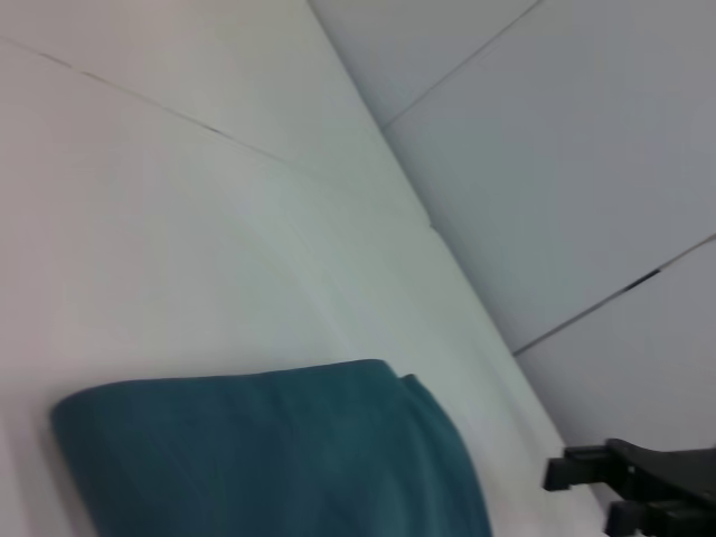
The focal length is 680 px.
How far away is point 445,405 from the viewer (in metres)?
0.58

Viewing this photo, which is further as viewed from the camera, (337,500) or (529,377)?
(529,377)

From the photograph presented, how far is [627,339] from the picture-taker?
0.84 metres

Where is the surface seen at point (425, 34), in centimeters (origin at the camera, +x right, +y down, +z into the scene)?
(10.9, -35.1, 100.4)

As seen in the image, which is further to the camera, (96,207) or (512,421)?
(512,421)

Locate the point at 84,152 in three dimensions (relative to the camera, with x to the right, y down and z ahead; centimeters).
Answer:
(-14.5, -6.6, 37.4)

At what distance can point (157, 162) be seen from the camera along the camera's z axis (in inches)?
16.88

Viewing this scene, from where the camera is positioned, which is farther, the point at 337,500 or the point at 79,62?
the point at 79,62

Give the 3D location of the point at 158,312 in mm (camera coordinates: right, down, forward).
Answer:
(-97, 20, 344)

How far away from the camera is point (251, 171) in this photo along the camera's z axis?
53.7cm

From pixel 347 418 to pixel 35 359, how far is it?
0.492 ft

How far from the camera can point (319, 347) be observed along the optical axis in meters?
0.46

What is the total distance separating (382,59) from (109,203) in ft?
2.47

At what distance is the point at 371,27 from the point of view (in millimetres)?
1048

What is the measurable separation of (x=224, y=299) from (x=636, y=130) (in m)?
0.65

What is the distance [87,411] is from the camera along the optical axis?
240 millimetres

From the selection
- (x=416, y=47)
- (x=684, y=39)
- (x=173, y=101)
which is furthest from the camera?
(x=416, y=47)

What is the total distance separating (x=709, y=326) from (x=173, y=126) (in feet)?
2.13

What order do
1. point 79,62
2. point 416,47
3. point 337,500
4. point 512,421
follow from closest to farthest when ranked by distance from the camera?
point 337,500, point 79,62, point 512,421, point 416,47

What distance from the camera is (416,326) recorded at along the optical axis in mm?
643

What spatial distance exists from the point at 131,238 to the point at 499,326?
646mm

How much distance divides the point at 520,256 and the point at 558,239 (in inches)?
2.10

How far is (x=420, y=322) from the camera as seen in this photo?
0.66 meters
